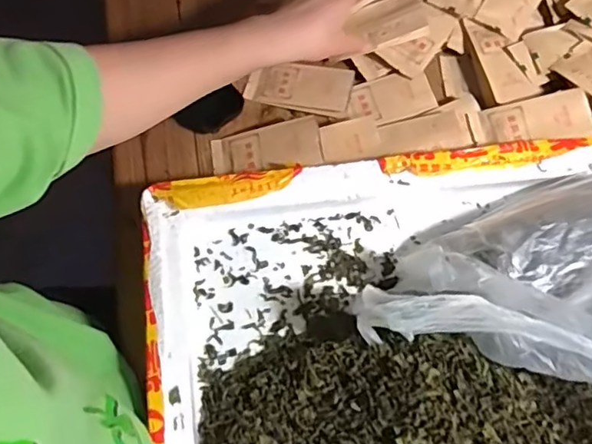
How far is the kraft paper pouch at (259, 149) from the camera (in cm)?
54.3
